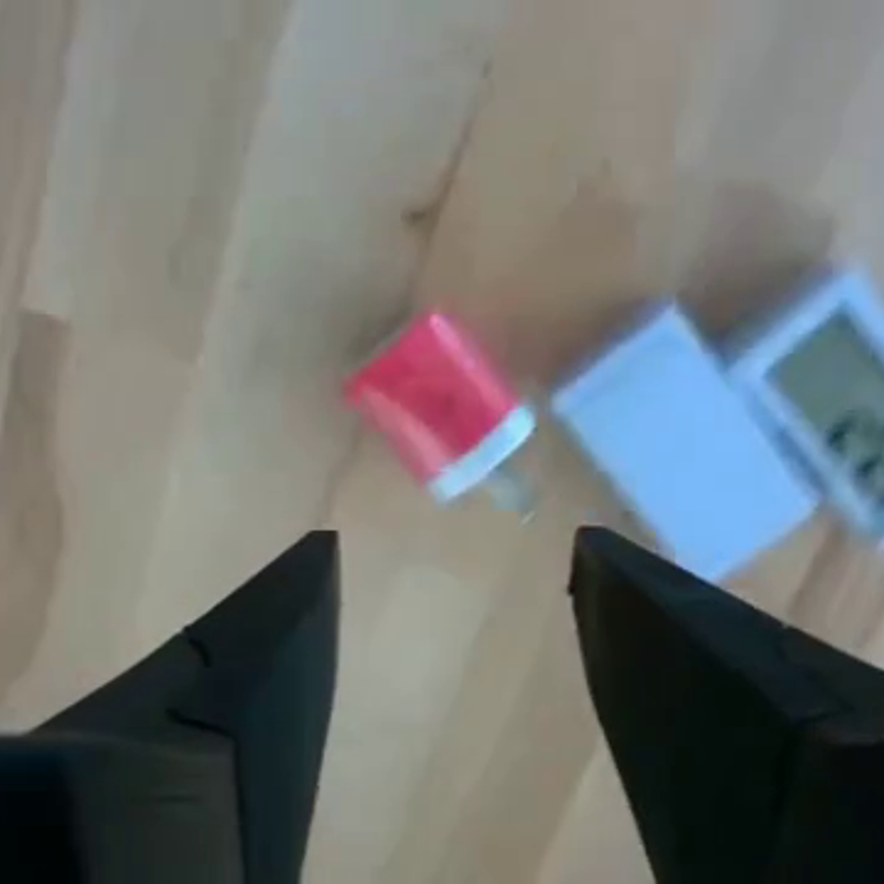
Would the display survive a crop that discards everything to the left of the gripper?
Yes.
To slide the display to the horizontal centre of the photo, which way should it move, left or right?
Left.
